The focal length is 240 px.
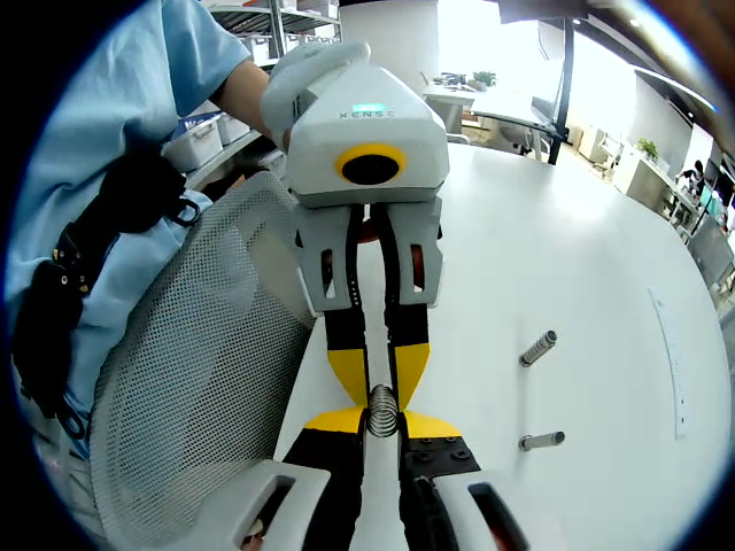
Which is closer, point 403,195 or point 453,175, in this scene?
point 403,195

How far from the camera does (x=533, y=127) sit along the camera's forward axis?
0.514 meters

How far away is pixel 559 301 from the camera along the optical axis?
0.254 m

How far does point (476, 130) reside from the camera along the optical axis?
9.907 feet

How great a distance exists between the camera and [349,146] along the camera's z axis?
72mm

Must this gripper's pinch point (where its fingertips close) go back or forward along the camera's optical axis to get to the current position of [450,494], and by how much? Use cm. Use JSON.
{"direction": "back", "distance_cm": 7.9}

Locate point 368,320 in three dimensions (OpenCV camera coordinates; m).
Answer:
(-0.011, 0.031, 0.263)

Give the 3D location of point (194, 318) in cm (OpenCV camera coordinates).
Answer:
(-17.5, 2.5, 18.3)

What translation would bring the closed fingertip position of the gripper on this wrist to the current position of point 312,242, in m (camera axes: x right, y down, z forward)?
(-0.040, -0.089, 0.003)

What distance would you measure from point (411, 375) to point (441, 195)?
358 mm

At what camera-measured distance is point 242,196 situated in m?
0.219

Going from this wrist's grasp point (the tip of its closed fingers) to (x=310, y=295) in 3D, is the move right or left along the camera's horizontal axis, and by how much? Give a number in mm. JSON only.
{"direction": "left", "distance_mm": 41}

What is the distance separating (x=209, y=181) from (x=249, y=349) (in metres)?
1.648

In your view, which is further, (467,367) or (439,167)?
(467,367)

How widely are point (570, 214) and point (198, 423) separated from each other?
2.180ft

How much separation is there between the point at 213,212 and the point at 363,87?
0.679 feet

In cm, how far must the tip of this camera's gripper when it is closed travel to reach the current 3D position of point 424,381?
10.4

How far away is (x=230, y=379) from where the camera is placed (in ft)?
0.669

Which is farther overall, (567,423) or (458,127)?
(458,127)

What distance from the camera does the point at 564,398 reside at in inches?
7.25

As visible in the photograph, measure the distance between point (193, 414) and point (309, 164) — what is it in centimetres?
23.5

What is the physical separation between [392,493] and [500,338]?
0.621ft

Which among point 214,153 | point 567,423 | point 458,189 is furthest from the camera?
point 214,153

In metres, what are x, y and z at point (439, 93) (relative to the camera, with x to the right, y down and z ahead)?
(0.579, -1.892, 1.689)

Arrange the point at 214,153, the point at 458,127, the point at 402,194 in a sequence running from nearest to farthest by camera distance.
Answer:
the point at 402,194
the point at 214,153
the point at 458,127

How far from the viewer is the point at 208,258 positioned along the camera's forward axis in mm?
199

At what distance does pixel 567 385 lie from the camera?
0.192 metres
